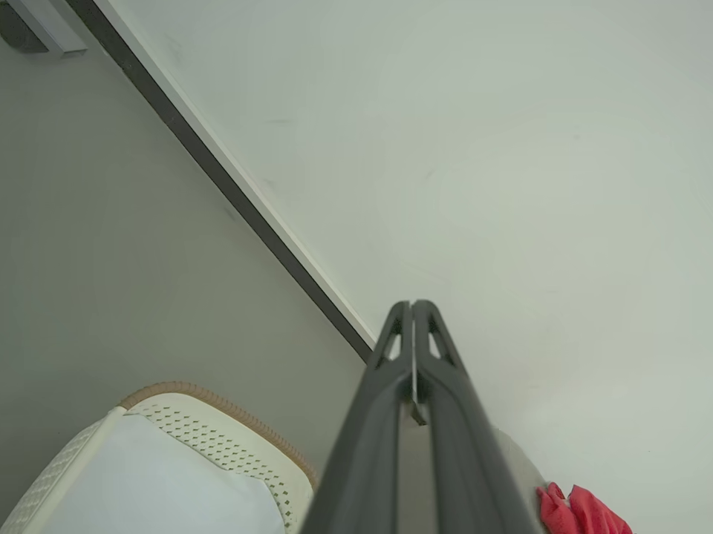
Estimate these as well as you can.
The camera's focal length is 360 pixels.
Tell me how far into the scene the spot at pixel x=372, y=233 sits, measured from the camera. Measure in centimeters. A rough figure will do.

73 centimeters.

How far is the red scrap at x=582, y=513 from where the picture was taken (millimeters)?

519 millimeters.

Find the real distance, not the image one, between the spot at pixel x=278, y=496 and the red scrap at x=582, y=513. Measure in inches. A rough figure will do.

19 inches.

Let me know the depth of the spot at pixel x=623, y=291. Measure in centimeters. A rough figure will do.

66 centimeters.

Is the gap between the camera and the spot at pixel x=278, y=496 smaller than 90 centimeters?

Yes.

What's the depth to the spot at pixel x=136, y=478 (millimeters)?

409 millimeters.

